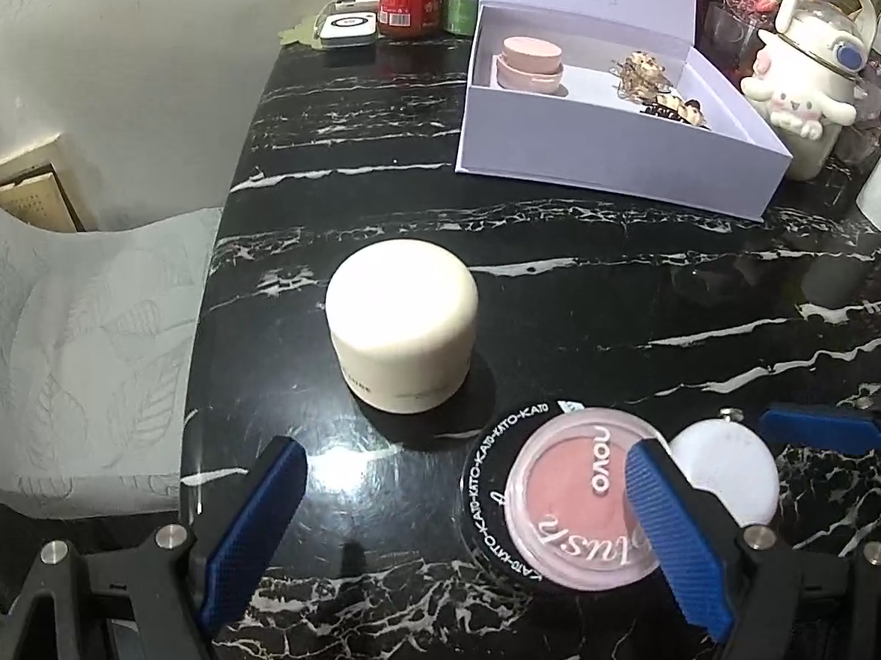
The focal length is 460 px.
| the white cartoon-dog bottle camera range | 25.6 centimeters |
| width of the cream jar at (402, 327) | 5.0 centimeters |
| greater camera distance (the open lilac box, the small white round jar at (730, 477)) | The open lilac box |
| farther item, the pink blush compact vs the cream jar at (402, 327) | The cream jar |
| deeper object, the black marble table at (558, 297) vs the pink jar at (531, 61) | The pink jar |
